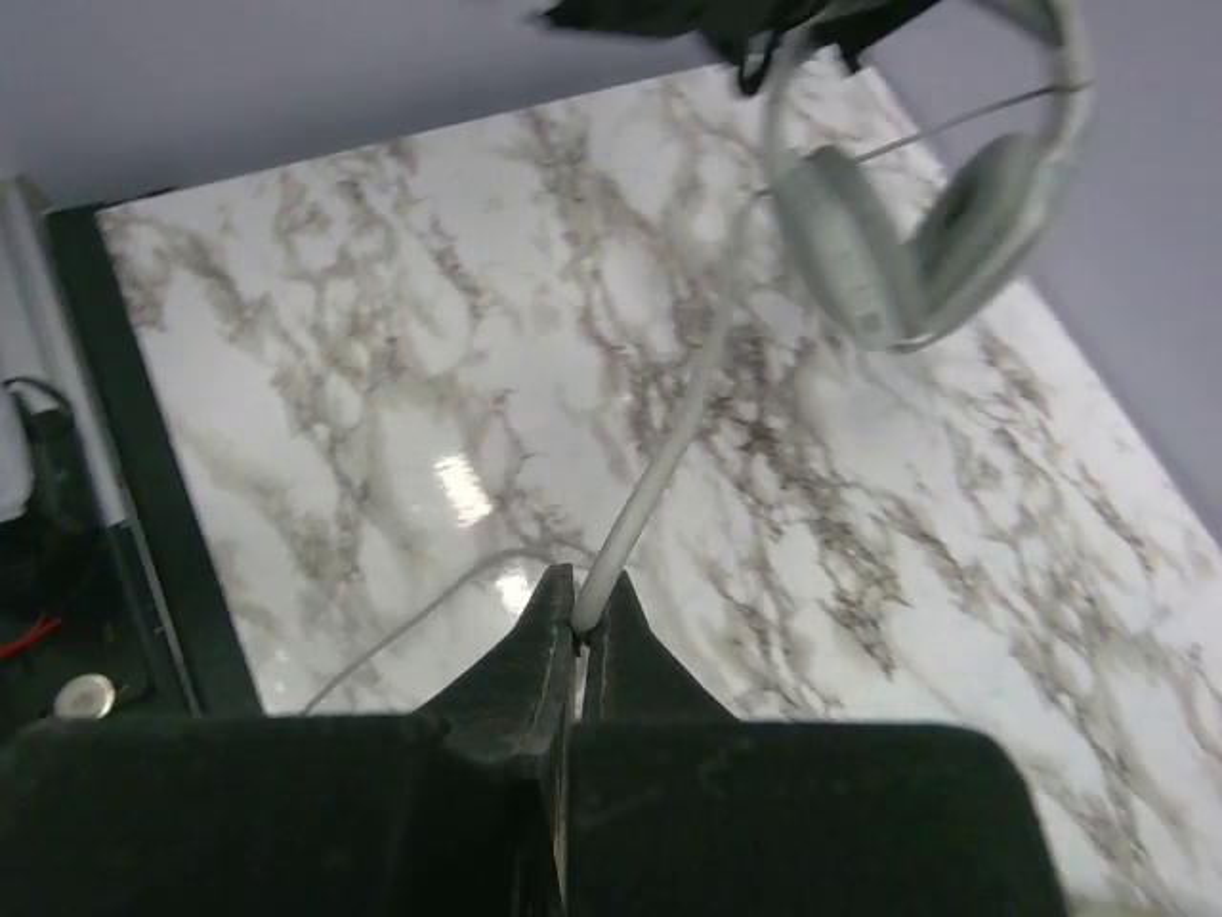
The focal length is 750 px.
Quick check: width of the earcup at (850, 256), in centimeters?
Approximately 5.2 cm.
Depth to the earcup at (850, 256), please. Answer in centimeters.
Approximately 39.4 cm.
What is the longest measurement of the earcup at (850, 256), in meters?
Approximately 0.115 m.
